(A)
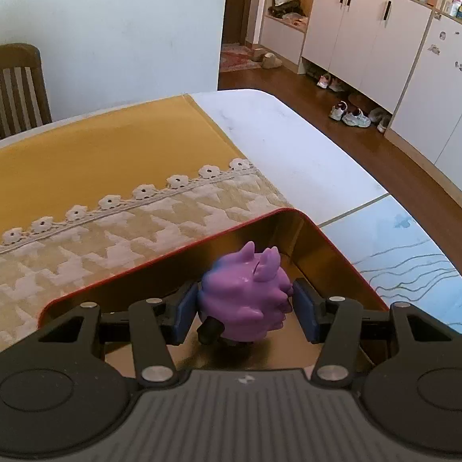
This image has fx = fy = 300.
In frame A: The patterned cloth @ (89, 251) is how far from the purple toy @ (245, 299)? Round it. 6 inches
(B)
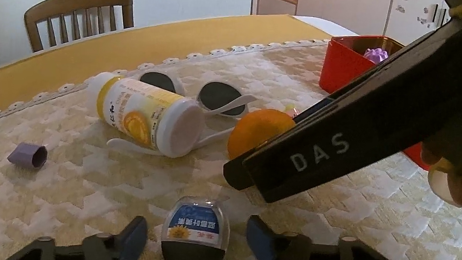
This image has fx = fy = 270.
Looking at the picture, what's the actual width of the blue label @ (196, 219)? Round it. 1 inch
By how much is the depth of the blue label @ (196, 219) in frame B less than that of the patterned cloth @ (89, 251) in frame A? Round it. 3 inches
